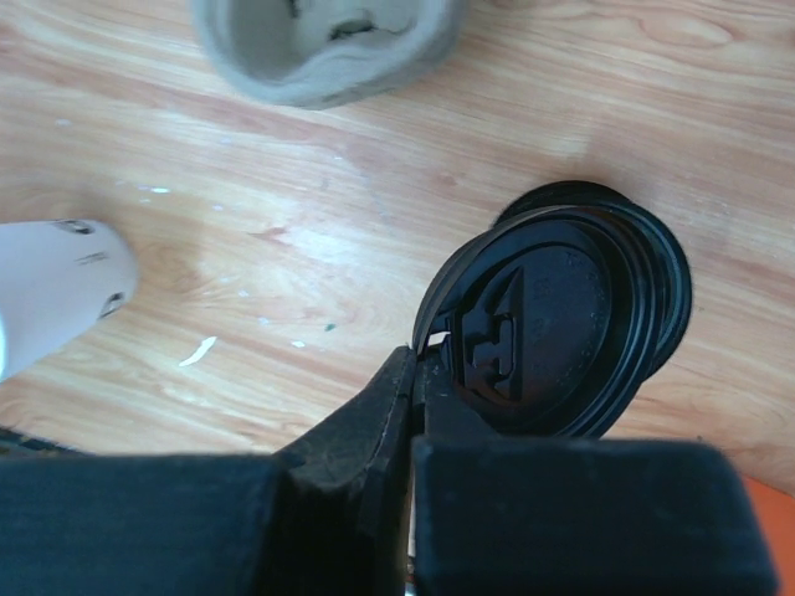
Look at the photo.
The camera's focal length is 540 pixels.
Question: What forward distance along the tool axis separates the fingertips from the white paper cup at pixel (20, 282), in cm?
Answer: 8.2 centimeters

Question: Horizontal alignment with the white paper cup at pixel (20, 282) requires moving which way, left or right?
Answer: left

